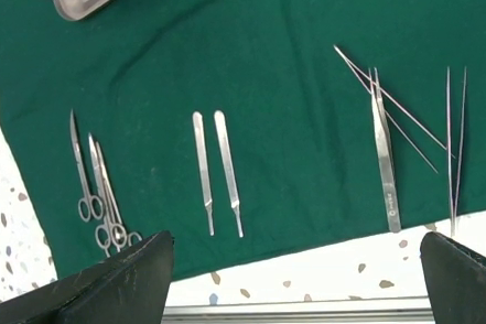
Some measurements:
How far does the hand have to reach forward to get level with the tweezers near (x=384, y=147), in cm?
Looks like 16.5cm.
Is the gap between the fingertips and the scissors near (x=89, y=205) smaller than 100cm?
yes
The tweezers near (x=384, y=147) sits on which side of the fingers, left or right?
Going by the photo, right.
